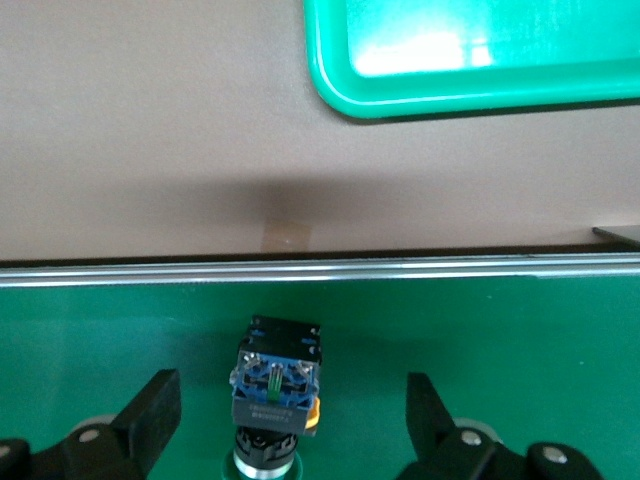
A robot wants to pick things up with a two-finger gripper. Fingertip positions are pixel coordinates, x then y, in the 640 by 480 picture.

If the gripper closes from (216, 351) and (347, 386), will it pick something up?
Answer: Yes

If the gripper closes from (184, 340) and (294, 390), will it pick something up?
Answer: No

